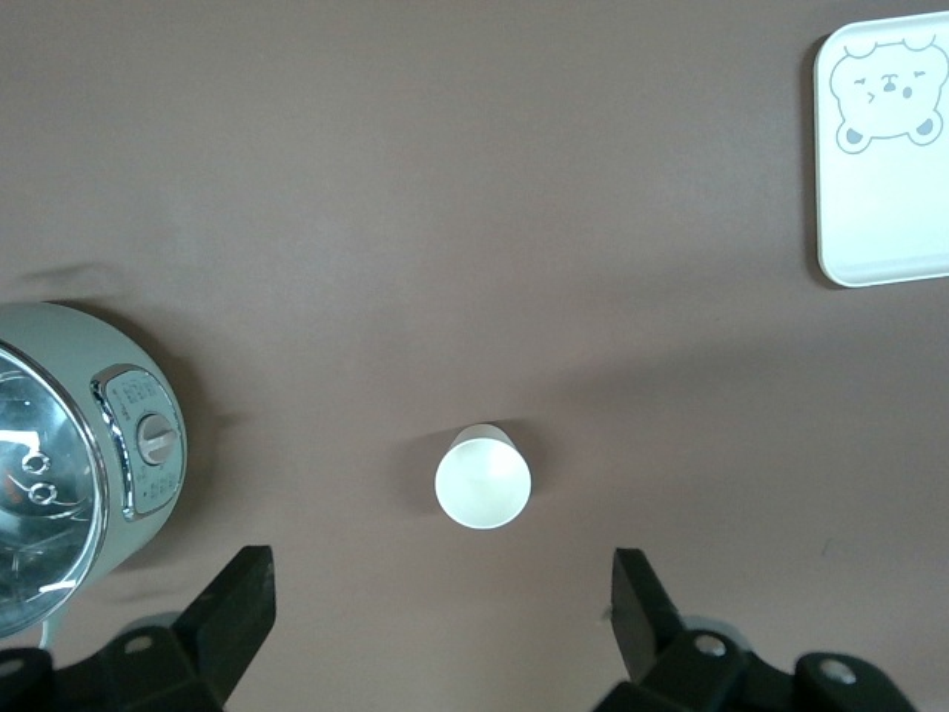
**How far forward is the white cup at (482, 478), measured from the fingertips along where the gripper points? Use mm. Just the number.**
291

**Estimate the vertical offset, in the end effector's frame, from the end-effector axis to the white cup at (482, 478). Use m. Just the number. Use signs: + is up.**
-0.056

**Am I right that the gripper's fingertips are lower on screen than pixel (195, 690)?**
no

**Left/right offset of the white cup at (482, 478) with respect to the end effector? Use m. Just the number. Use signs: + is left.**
-0.013

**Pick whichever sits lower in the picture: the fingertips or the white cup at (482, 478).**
the fingertips

